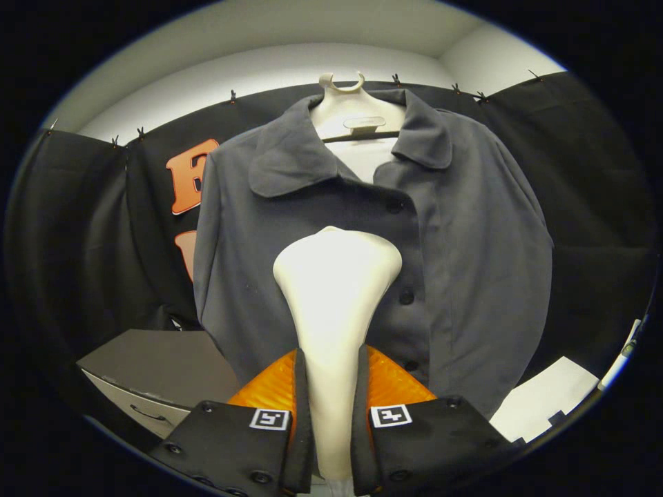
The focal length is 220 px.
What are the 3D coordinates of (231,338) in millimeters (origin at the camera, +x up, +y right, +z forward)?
(-97, -94, 179)

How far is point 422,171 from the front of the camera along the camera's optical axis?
21.5cm

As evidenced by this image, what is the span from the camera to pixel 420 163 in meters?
0.212

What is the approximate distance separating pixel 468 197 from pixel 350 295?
193 mm

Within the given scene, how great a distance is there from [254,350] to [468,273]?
24.7 centimetres

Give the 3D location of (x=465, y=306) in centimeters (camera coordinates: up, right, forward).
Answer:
(-7.6, 15.4, 21.2)

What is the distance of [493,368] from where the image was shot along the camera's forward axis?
0.667ft

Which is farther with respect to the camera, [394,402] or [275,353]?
[275,353]

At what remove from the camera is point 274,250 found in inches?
8.02

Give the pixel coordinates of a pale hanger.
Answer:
(353, 110)

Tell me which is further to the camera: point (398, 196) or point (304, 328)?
point (398, 196)

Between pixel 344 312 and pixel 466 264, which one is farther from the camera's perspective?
pixel 466 264

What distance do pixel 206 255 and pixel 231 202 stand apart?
67 mm

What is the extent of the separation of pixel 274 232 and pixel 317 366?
0.141 metres

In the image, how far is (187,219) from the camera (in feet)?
2.671

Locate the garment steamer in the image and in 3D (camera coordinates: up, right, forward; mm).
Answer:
(335, 297), at (-37, 3, 143)

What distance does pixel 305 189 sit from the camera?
20.6 cm

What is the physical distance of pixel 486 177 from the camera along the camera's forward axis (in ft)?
0.711

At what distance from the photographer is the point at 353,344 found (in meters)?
0.126
